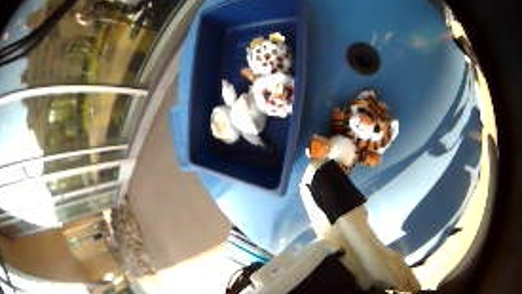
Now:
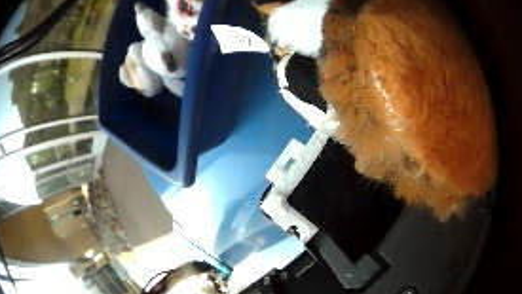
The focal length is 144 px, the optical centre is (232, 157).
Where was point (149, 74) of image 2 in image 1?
[234, 130]
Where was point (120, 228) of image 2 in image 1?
[145, 252]
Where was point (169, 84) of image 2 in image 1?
[248, 137]
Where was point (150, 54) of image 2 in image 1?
[241, 120]
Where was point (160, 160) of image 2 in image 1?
[263, 185]
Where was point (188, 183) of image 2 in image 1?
[285, 194]
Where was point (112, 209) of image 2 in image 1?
[137, 233]
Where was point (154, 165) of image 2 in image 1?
[262, 188]
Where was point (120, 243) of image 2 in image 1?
[144, 267]
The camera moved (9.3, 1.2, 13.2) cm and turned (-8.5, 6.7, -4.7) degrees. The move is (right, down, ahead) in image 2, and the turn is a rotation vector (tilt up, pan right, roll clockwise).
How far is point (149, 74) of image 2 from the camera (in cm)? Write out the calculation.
Same point in image 1: (234, 130)
Lens distortion: too large to triangulate
Estimated depth ≈ 16.4 cm
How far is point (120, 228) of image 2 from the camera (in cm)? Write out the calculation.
Same point in image 1: (145, 252)
Lens distortion: too large to triangulate
Estimated depth ≈ 332.7 cm
